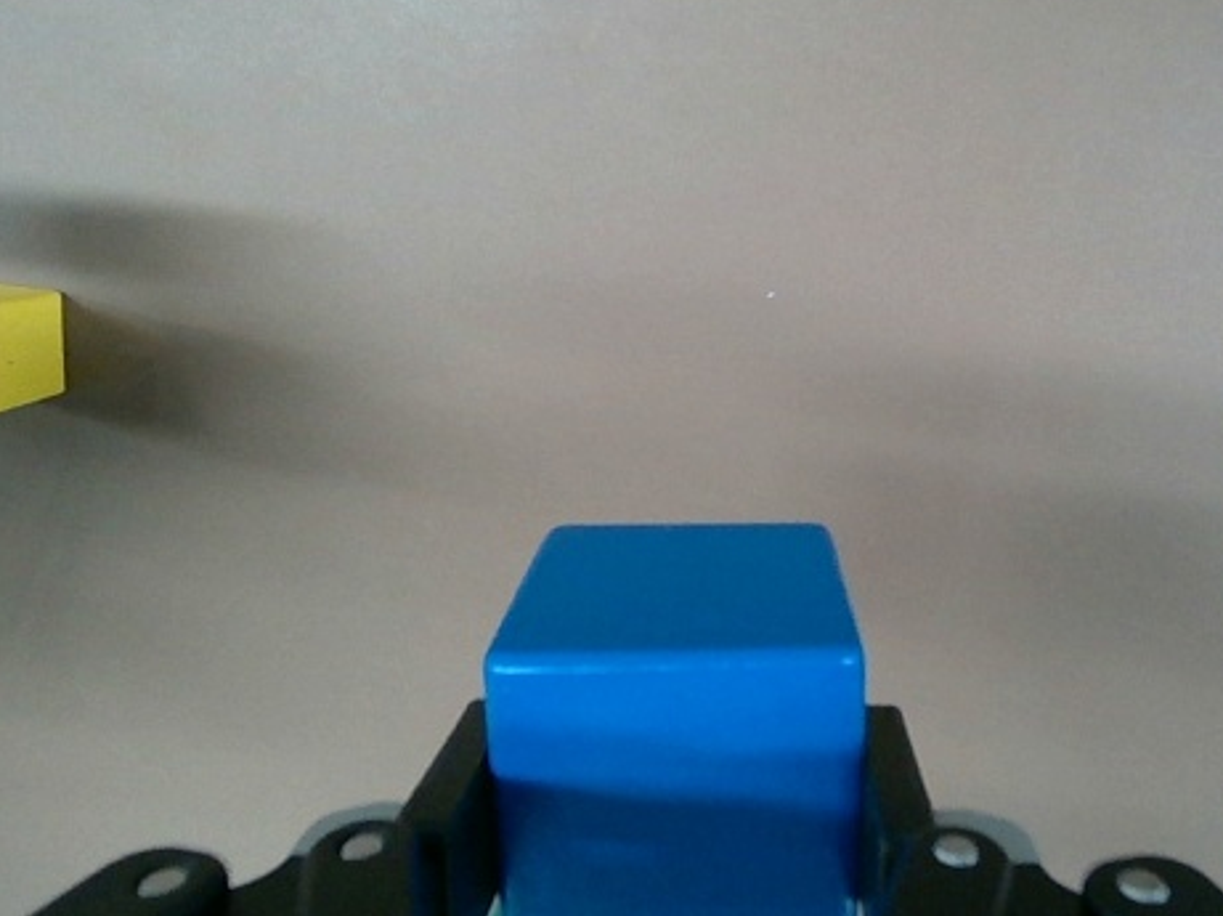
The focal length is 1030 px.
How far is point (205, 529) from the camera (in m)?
0.50
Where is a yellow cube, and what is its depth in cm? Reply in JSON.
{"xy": [11, 346], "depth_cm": 45.2}
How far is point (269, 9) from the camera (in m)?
0.45
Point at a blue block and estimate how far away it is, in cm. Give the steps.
Pixel: (675, 771)
Edge pixels: (490, 756), (864, 751)
Span in pixels = √((864 - 490)² + (756 - 751)²) = 374 px
Real span ≈ 4.9 cm
Depth = focal length × real span / span in pixels = 1030 × 4.9 / 374 = 13.5 cm
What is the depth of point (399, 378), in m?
0.48
